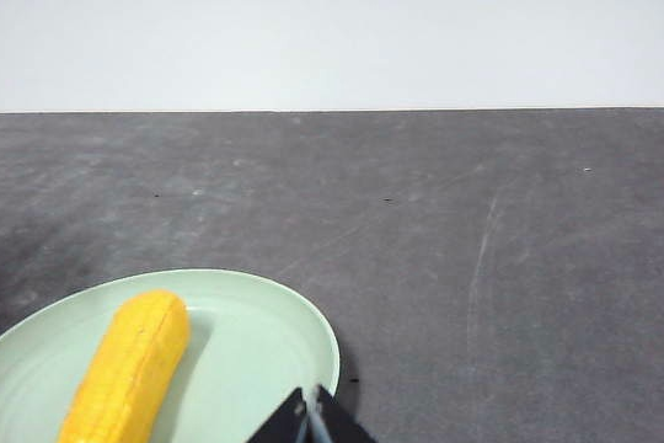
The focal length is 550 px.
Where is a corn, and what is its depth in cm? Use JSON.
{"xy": [107, 427], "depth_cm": 24.7}
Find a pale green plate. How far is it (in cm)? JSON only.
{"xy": [263, 341], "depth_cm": 33.8}
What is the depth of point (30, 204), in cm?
55.4
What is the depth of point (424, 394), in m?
0.30
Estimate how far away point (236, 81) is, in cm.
77.7
